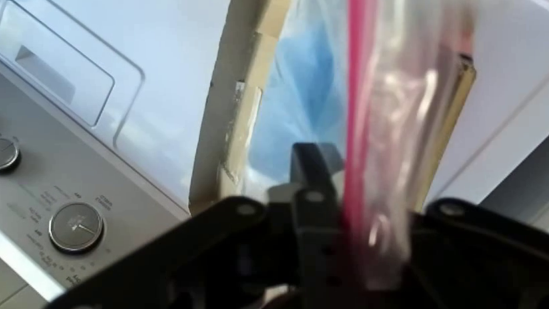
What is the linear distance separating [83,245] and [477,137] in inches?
19.34

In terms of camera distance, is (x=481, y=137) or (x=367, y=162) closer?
(x=367, y=162)

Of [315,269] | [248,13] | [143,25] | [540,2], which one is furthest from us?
[143,25]

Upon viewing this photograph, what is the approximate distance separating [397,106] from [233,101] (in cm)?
35.0

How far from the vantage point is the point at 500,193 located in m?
0.62

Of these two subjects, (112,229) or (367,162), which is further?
(112,229)

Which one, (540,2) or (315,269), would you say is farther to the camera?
(540,2)

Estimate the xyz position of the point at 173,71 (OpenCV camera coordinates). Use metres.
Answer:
(-0.136, -0.111, 0.638)

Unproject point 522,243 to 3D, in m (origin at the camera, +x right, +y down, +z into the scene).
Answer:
(0.053, 0.019, 0.114)

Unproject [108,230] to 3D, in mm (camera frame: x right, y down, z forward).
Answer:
(-224, 103, 647)

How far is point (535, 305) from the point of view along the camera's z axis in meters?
0.11

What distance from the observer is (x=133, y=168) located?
709 mm

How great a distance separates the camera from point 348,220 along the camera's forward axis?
12.1 centimetres

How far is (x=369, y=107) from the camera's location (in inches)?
4.47

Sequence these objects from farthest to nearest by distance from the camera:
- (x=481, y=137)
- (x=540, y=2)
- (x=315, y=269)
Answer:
(x=481, y=137) > (x=540, y=2) > (x=315, y=269)

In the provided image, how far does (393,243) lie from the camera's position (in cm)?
10.5

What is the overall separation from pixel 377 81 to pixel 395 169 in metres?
0.02

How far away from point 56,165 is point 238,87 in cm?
36.2

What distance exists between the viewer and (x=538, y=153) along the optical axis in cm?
58.8

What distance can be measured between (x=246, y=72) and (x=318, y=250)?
0.35 m

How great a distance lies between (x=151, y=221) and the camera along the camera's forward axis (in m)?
0.67

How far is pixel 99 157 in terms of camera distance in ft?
2.29

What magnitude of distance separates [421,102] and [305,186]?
39mm
